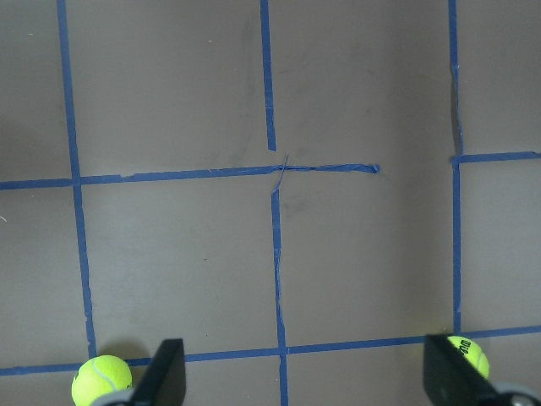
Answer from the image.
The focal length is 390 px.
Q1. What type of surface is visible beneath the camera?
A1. A plain grey-brown surface marked with blue lines

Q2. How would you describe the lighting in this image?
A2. The lighting is rather dim and muted, with soft shadows on the surface.

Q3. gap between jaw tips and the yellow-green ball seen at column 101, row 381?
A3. Measured at the fingertips, my distance to the yellow-green ball seen at column 101, row 381 is 385 millimeters.

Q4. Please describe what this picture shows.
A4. The picture shows a grey-brown surface divided into a grid by blue tape-like lines, with two yellow-green tennis balls and dark gripper fingers near the bottom edge.

